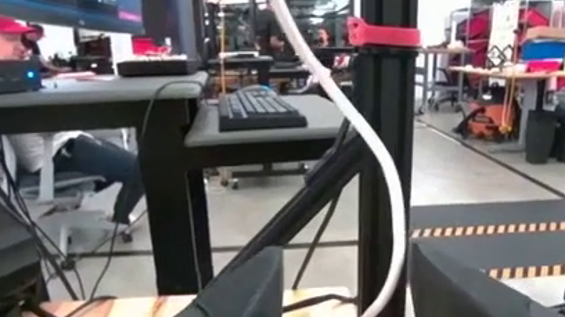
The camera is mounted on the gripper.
Please tell me the depth of the red clip at (x=384, y=33) as seen from the camera. [cm] Tell me briefly.
Roughly 32.8 cm from the viewpoint.
Identify whichever of the point at (x=123, y=97) and the point at (x=69, y=2) lies farther from the camera. Tell me briefly.
The point at (x=69, y=2), it's more distant.
If you measured straight from the red clip at (x=384, y=33) to the point at (x=493, y=116) with a ruler, what would you get, in cm? Tell me briefly.
roughly 443.1 cm
How far does the point at (x=132, y=265) sit from the point at (x=561, y=76), in cm? Tell me briefly.
approx 373.0 cm
please estimate depth for the point at (x=360, y=230)
[cm] Tell me briefly.
Approximately 37.5 cm.
In this picture, how far from the camera is the point at (x=132, y=265), in cm? Tell me briefly.
225.6 cm, roughly.
Which is the closer of the two, the point at (x=94, y=0) or the point at (x=493, y=116)? Tell me briefly.
That would be the point at (x=94, y=0).
Between the point at (x=360, y=230) and the point at (x=94, y=0), what's the distance, in cm? Tell me briefly.
~87.4 cm
